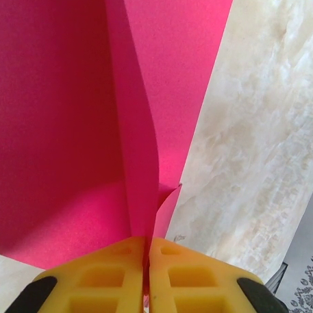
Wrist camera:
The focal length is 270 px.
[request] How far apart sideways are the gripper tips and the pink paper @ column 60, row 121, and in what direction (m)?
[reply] 0.03 m to the left.
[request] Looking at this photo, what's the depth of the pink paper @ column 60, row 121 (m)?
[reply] ~0.09 m.
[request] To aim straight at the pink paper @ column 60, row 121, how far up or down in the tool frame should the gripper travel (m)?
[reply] 0.04 m up.
